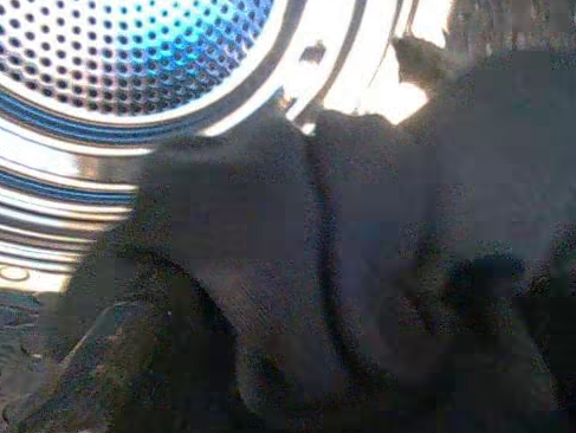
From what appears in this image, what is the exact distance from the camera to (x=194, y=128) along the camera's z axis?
50.2cm

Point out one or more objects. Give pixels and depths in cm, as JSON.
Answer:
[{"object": "fabric", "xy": [416, 312], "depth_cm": 9.1}]

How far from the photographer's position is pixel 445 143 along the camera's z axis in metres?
0.100

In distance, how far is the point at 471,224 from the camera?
0.095 metres

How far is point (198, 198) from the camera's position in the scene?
87 millimetres

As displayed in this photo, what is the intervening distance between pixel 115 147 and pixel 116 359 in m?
0.446

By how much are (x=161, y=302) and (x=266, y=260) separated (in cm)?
1.9

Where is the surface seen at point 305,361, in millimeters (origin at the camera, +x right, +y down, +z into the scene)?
(3, 26, 85)

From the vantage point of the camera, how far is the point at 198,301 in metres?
0.083

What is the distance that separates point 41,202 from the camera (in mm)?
458

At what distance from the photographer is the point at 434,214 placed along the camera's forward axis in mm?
95

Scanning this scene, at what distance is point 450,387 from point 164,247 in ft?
0.190

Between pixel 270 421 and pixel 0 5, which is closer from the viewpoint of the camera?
pixel 270 421

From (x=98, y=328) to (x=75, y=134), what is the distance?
446 mm

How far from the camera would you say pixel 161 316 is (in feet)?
0.237

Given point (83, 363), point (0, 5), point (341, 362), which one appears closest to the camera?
point (83, 363)

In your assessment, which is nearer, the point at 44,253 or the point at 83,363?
the point at 83,363

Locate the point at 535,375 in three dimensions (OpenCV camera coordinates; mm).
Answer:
(46, 29, 84)
